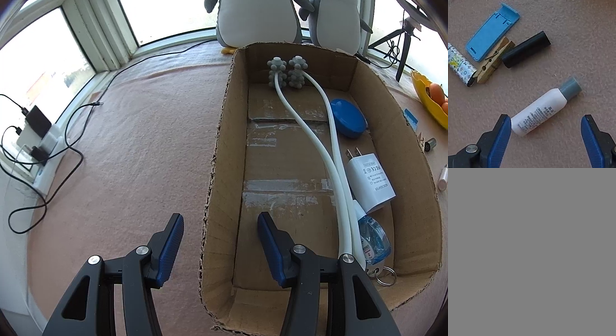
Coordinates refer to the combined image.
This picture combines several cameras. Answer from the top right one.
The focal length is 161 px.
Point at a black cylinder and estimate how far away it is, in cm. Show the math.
Position in the image: (526, 52)
Opposite edges: (502, 62), (547, 37)
Size in the image = sqrt((547 - 502)^2 + (62 - 37)^2) = 51 px
Actual size ≈ 5.2 cm
Depth = focal length * actual size / size in the image = 161 * 5.2 / 51 = 16.4 cm
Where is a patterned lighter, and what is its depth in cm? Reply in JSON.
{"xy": [458, 64], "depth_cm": 18.0}
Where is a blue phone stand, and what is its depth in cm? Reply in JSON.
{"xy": [491, 32], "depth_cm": 18.6}
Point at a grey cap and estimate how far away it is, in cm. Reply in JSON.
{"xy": [570, 89], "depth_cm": 13.6}
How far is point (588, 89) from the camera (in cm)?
14.7
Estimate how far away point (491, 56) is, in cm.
16.8
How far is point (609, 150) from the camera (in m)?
0.075
